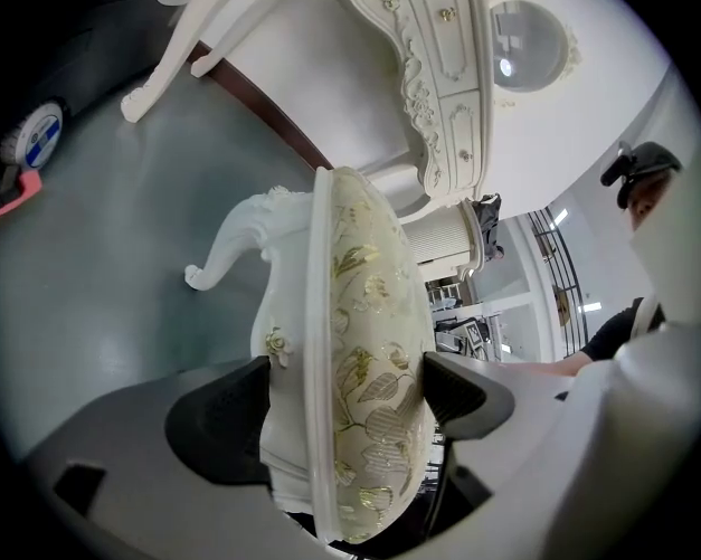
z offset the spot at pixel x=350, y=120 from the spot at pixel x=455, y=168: 17.0 centimeters
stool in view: YES
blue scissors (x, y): not in the image
